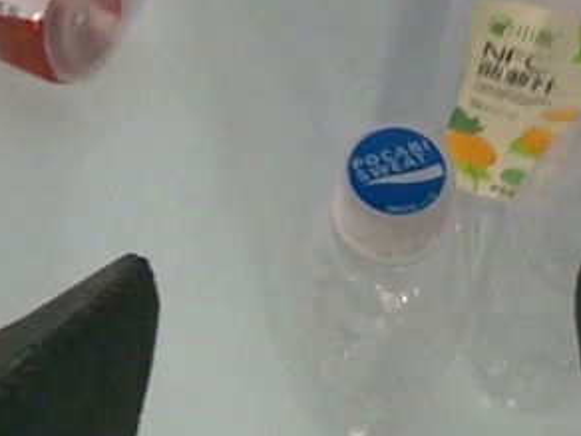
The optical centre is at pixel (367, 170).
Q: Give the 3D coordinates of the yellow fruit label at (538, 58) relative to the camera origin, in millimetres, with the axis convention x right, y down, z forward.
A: [63, -41, 315]
